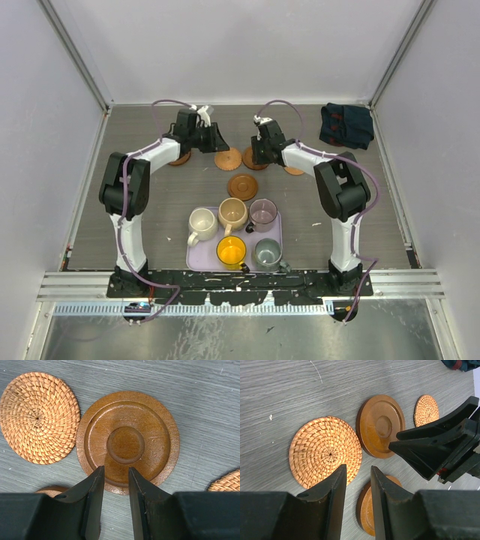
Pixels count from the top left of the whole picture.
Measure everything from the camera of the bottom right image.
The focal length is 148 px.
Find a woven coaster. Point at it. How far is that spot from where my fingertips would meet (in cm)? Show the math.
Where the fingertips would meet: at (358, 467), depth ≈ 14.9 cm
Woven coaster: at (325, 450), depth ≈ 19.9 cm
Forward = object depth − fingertip depth = 19.9 − 14.9 = 5.0 cm
Right of the fingertips ≈ -4.4 cm
Down from the fingertips ≈ -1.8 cm
Total distance = √(forward² + right² + down²) = √(5.0² + (-4.4)² + (-1.8)²) = 6.9 cm
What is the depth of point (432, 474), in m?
0.204
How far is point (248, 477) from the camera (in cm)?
15.4
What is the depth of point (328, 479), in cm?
10.0
